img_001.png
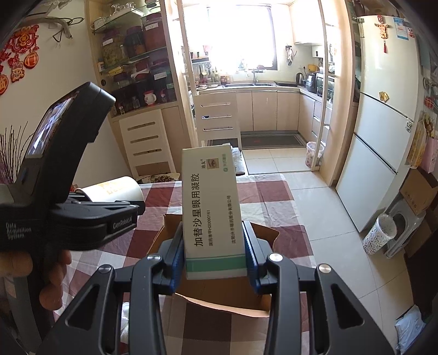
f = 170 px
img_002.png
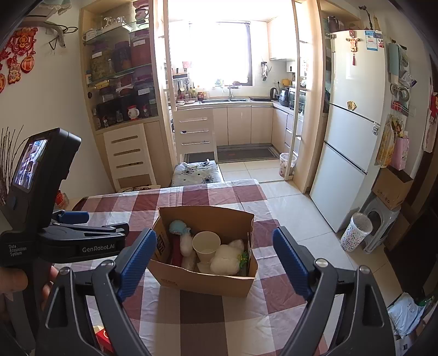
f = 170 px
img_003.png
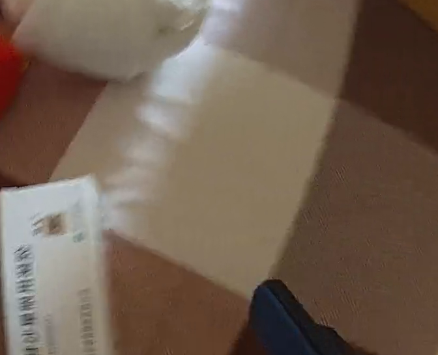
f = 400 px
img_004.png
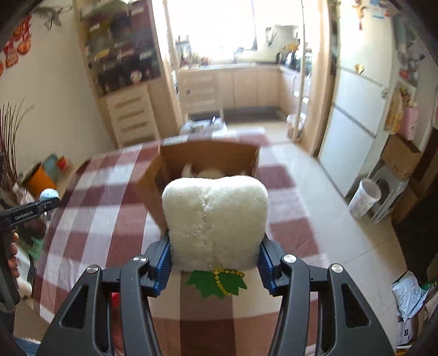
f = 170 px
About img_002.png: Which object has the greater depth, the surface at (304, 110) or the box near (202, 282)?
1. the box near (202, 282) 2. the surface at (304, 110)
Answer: 2
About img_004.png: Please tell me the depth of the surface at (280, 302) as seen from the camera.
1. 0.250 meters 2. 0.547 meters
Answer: 1
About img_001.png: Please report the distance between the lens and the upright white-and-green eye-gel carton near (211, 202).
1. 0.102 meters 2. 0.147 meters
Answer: 1
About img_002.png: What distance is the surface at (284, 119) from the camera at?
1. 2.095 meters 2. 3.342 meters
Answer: 1
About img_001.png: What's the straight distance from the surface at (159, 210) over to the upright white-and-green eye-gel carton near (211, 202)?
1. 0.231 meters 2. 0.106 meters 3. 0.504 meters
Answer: 3
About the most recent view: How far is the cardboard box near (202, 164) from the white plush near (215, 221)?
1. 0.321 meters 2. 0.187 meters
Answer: 1
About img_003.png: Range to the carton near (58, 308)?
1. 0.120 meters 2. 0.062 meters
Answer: 1
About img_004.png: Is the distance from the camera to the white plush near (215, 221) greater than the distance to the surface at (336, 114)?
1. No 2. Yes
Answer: 1
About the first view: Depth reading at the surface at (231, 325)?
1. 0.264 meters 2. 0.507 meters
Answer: 1
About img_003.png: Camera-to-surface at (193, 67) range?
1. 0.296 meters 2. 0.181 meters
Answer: 2
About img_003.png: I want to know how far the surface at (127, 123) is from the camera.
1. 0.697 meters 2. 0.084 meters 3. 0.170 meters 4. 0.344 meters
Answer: 3
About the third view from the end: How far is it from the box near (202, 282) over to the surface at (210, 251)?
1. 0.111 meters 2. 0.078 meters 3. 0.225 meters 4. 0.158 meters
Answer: 1
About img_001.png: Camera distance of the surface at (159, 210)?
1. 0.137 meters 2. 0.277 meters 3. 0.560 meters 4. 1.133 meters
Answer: 3
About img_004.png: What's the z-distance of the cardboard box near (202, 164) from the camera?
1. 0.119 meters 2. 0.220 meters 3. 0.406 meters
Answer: 3
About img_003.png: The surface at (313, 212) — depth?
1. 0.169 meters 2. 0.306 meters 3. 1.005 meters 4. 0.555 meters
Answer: 1
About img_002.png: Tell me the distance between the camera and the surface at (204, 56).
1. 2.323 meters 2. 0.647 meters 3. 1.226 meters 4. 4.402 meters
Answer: 1
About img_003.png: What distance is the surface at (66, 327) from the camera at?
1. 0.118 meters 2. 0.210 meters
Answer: 1
